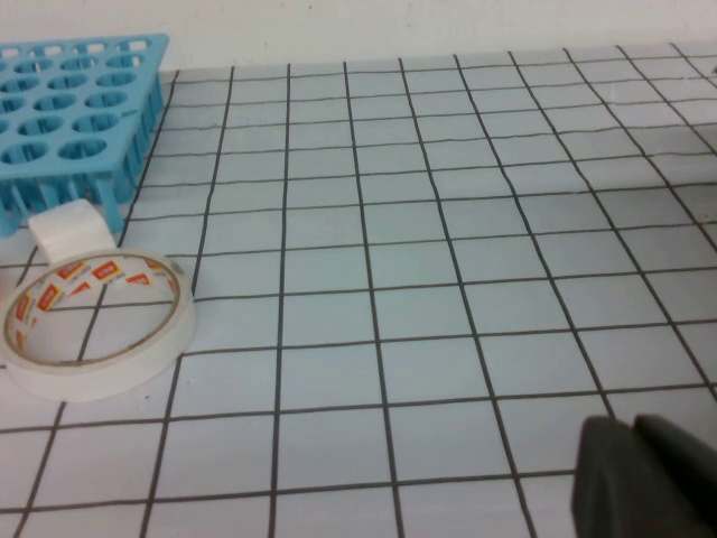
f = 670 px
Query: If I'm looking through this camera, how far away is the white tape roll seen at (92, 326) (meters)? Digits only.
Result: 0.336
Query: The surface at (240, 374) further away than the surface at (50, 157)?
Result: No
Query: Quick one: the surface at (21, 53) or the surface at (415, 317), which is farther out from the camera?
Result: surface at (21, 53)
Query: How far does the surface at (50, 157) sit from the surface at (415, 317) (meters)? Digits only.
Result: 0.213
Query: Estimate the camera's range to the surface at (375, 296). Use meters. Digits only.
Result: 0.352
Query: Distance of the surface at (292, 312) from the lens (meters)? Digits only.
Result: 0.343
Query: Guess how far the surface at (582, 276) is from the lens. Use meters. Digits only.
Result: 0.363
